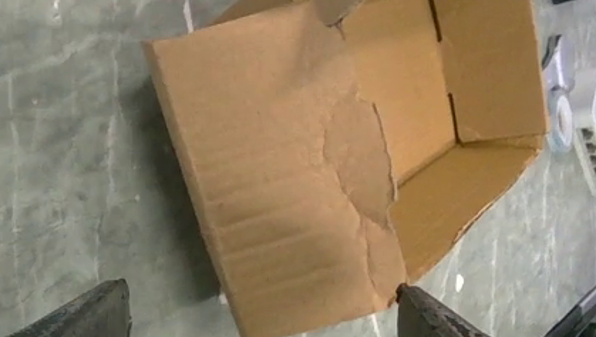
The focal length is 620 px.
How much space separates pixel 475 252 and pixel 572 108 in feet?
0.731

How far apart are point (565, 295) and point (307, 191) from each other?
1.311 ft

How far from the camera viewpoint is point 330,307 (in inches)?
6.76

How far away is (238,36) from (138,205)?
6.2 centimetres

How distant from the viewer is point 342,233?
0.554 feet

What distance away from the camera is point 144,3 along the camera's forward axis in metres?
0.197

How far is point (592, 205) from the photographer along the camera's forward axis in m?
0.567

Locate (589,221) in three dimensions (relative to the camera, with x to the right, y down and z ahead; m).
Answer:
(0.265, 0.048, 0.558)

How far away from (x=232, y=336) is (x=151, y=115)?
8.0 cm

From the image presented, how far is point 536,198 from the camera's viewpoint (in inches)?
17.87

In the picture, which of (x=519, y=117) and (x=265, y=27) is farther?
(x=519, y=117)

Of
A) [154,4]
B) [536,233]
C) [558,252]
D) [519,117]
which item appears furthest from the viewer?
[558,252]

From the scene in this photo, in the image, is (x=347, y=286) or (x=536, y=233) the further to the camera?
(x=536, y=233)

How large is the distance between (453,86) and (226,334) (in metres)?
0.206

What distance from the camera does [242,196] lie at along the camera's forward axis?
0.165 metres

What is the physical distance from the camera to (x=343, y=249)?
0.556 feet

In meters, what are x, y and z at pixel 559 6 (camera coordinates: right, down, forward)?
(0.222, -0.137, 0.537)

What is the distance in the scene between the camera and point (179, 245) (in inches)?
7.76

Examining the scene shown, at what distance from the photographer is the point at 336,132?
165 mm

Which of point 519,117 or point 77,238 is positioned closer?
point 77,238

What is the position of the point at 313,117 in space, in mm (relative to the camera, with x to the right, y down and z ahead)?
(4, -13, 164)

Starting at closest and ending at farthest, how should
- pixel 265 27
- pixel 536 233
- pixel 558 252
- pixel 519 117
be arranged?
pixel 265 27, pixel 519 117, pixel 536 233, pixel 558 252

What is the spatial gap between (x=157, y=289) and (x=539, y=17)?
1.361 feet
